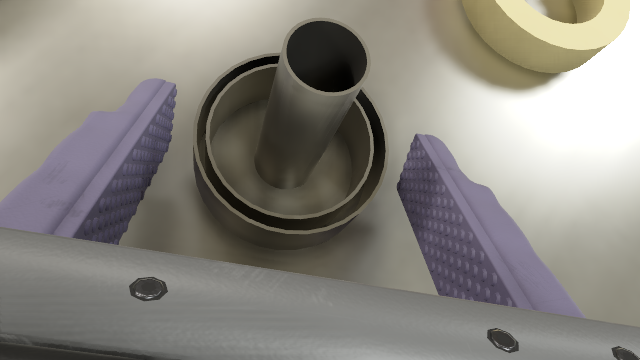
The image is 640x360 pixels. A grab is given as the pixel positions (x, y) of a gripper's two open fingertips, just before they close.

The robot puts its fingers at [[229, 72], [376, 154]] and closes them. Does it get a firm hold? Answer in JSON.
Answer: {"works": true}

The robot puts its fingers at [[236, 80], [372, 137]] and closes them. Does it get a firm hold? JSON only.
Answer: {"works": true}

